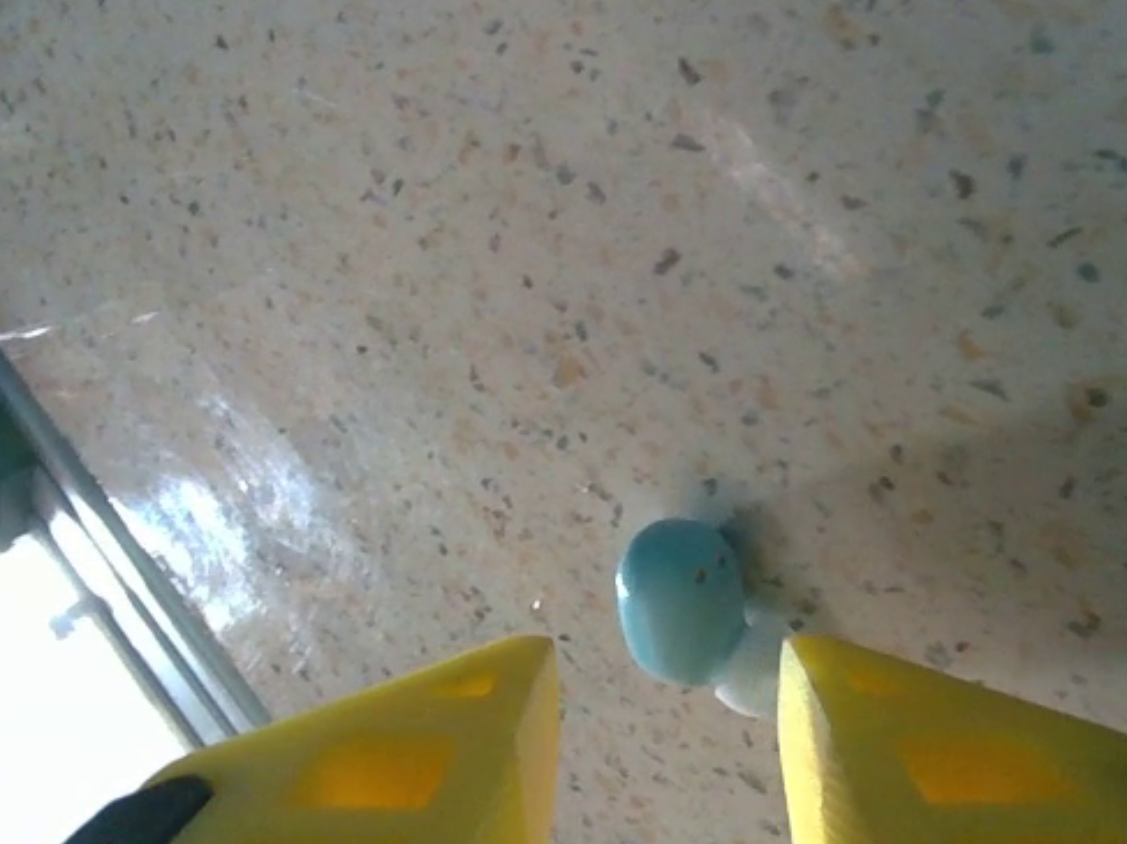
1. the depth at the small pale teal earbud at pixel (679, 579)?
4.3 in
2. How broad is the small pale teal earbud at pixel (679, 579)?
0.6 in
